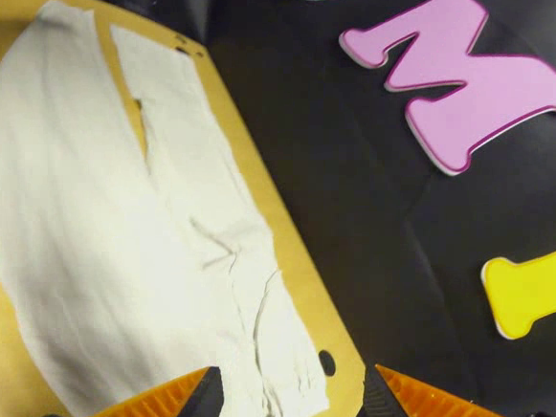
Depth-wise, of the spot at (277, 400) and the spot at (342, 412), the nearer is the spot at (277, 400).
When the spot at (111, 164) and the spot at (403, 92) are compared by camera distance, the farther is the spot at (403, 92).
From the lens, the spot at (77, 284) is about 21.1 cm away.
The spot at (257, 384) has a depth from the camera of 29.4 cm.
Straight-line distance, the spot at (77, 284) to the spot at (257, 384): 23.1 cm.
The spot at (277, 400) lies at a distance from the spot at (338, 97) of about 56.0 cm.
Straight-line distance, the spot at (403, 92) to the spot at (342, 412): 61.7 cm.
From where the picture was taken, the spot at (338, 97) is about 53.4 cm away.
